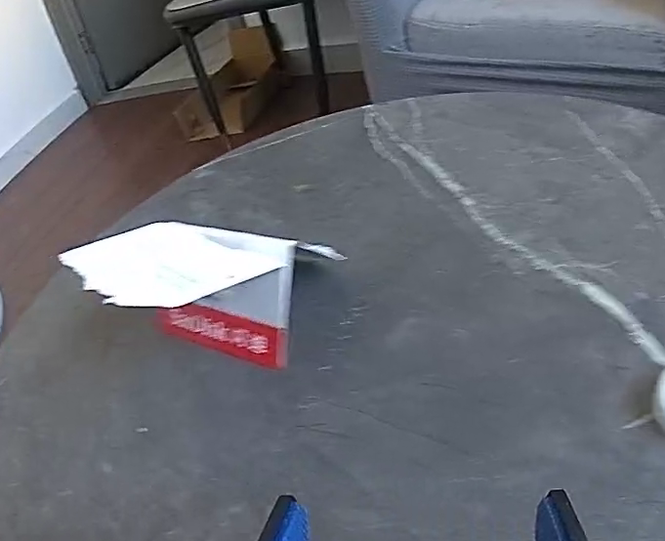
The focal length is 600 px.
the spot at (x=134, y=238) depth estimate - 248 mm
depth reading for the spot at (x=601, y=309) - 218 mm
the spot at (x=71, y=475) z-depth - 223 mm
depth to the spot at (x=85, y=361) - 273 mm
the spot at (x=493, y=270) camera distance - 249 mm
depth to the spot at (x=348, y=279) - 266 mm
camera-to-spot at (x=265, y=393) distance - 229 mm
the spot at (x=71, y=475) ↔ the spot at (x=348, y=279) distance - 147 mm
